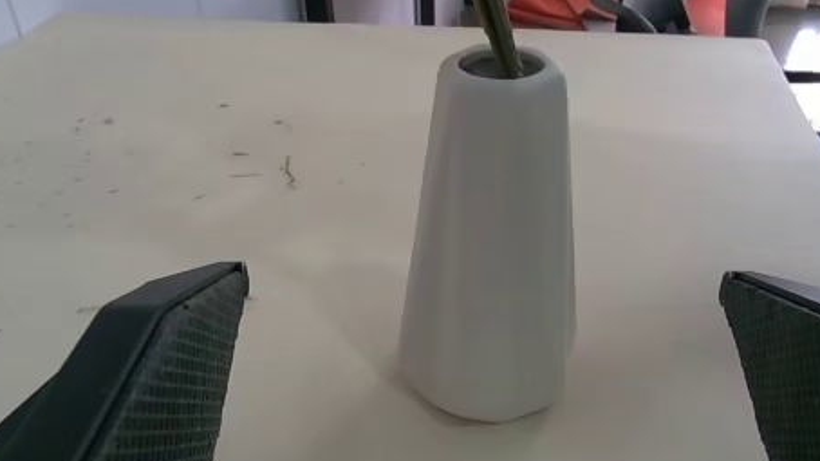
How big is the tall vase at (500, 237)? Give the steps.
Real size ≈ 14.0 cm
Edge pixels: (475, 418), (527, 51)
Size in pixels = √((527 − 475)² + (418 − 51)²) = 371 px
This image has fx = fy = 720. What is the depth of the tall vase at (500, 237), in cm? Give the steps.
Distance from the camera = focal length × real size ÷ size in pixels = 720 × 14.0 ÷ 371 = 27.2 cm
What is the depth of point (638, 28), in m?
1.011
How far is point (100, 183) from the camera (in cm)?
47.3
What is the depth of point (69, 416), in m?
0.063
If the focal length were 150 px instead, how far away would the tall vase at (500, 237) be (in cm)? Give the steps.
Distance from the camera = focal length × real size ÷ size in pixels = 150 × 14.0 ÷ 371 = 5.7 cm
